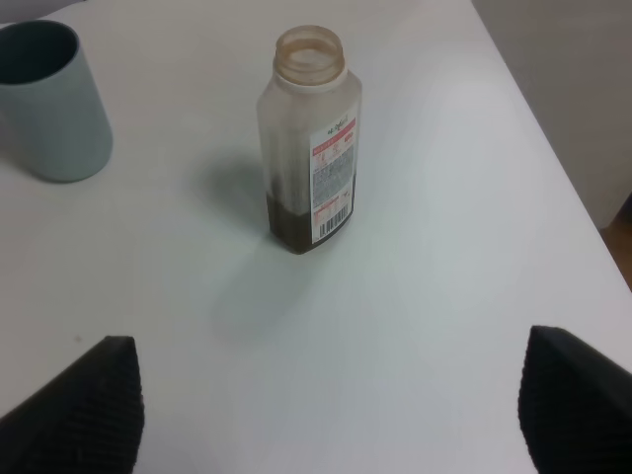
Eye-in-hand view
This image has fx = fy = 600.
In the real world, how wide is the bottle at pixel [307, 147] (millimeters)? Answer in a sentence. In reality, the bottle at pixel [307, 147] is 61 mm wide.
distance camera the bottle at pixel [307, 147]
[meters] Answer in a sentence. Along the camera's viewing axis, the bottle at pixel [307, 147] is 0.339 m out.
